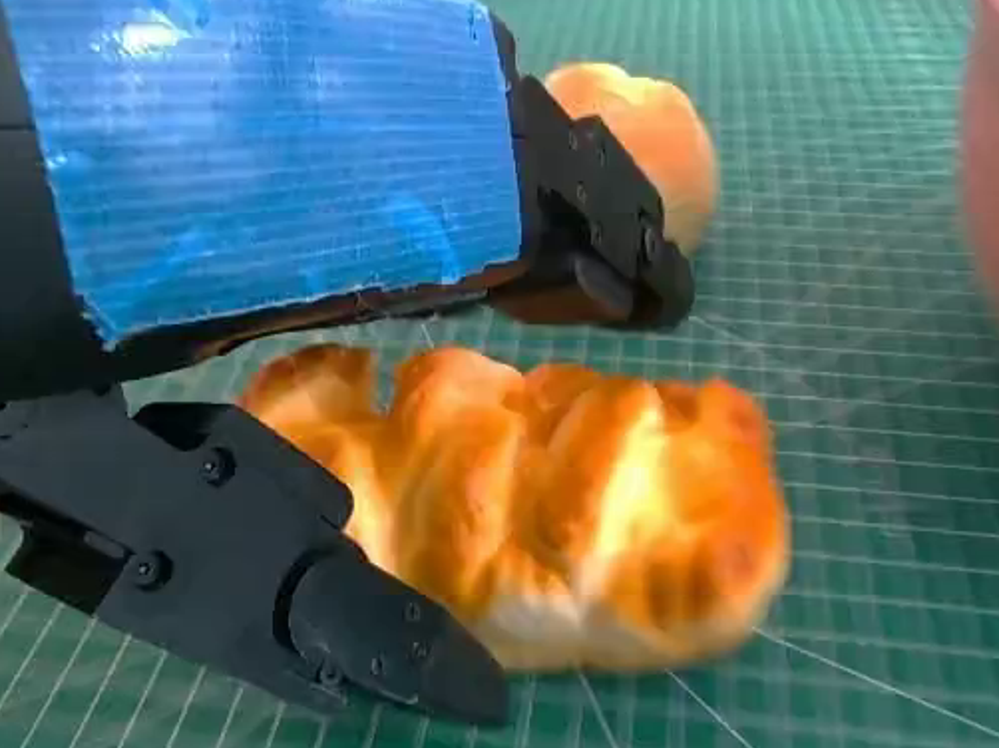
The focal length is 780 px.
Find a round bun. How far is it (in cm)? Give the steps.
Position in the image: (661, 124)
Opposite edges: (593, 63), (713, 211)
Span in the image = √((713 − 593)² + (211 − 63)²) = 191 px
True span ≈ 5.5 cm
Depth = focal length × true span ÷ span in the image = 780 × 5.5 ÷ 191 = 22.5 cm
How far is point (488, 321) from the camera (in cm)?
22.7
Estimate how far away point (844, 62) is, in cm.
33.4
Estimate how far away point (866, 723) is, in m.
0.144
